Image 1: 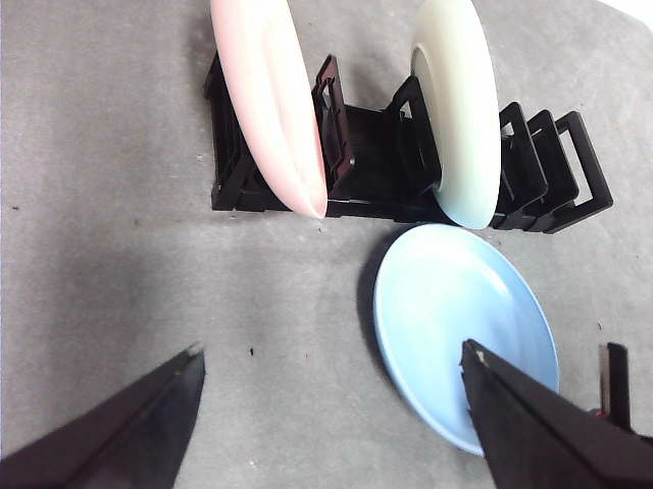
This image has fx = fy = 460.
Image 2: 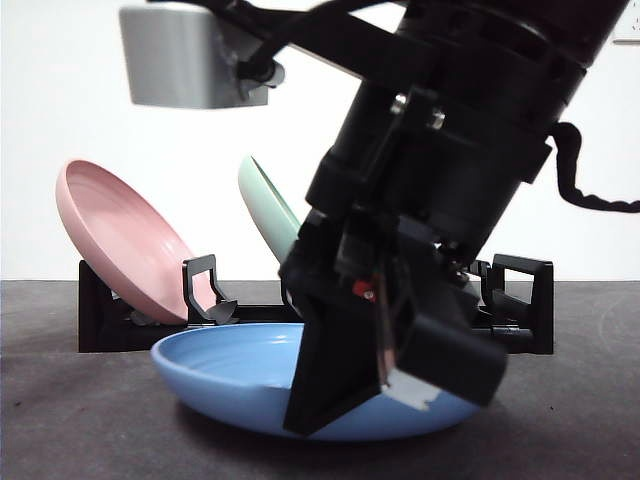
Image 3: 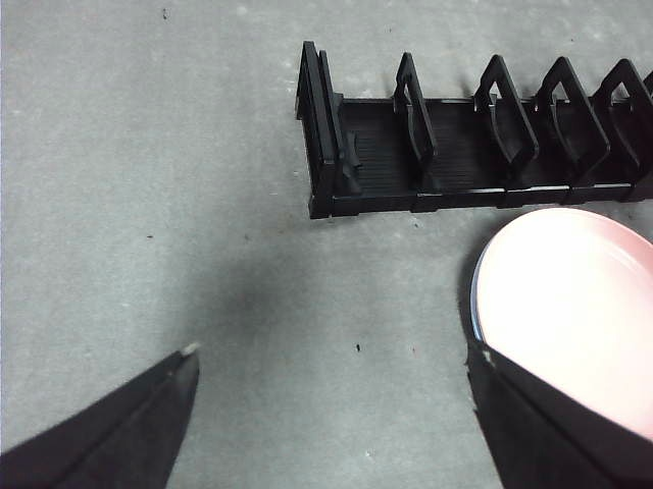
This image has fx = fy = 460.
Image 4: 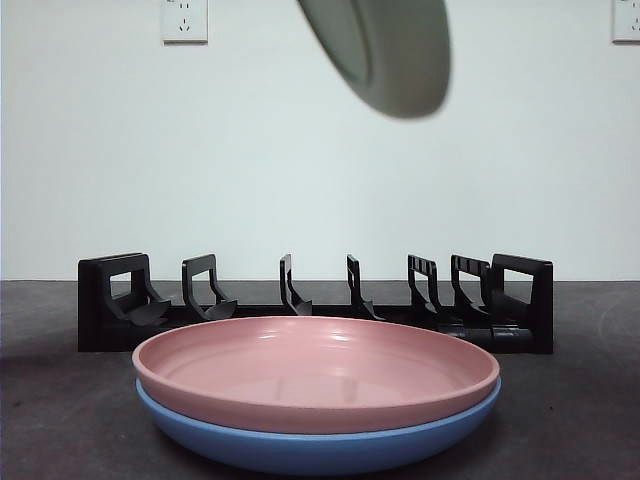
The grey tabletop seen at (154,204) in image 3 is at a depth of 37.1 centimetres.
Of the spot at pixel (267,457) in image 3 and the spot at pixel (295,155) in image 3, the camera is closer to the spot at pixel (267,457) in image 3.
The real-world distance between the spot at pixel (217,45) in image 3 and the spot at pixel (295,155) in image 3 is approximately 14.7 centimetres.
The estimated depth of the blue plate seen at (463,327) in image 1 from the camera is 42.6 centimetres.
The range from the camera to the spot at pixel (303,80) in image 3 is 38.7 centimetres.
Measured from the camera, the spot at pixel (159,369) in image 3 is 10.6 centimetres away.
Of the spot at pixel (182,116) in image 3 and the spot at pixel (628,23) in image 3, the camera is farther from the spot at pixel (628,23) in image 3.
